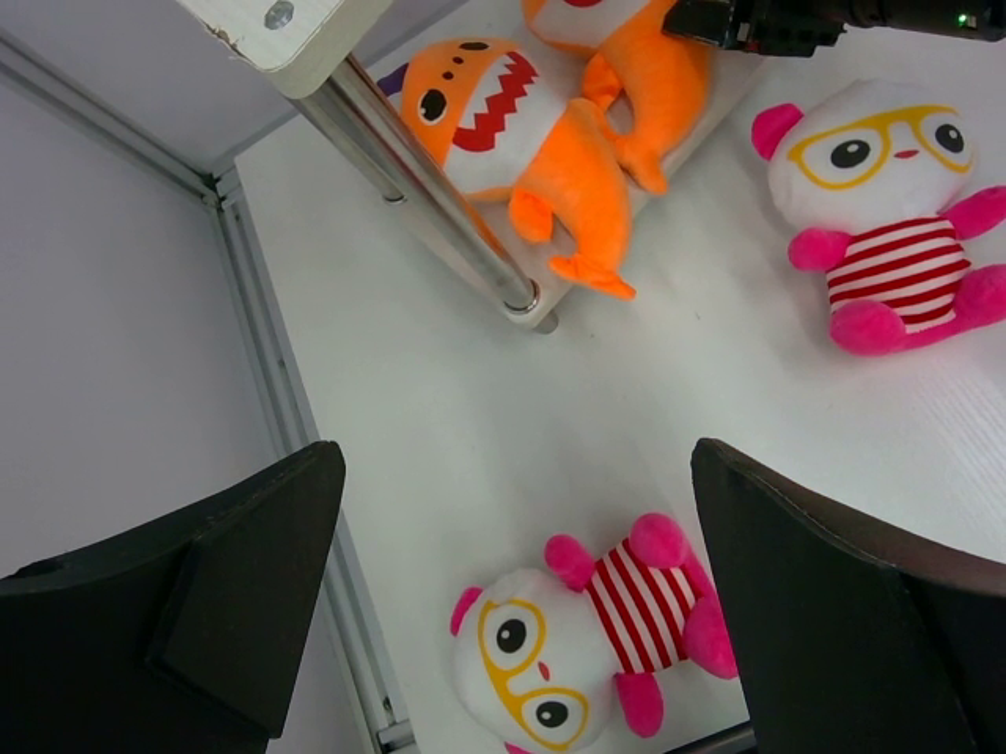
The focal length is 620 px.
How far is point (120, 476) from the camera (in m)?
0.450
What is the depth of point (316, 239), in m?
0.632
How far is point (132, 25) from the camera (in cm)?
56.3
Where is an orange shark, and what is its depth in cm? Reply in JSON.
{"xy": [500, 132], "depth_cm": 40.8}
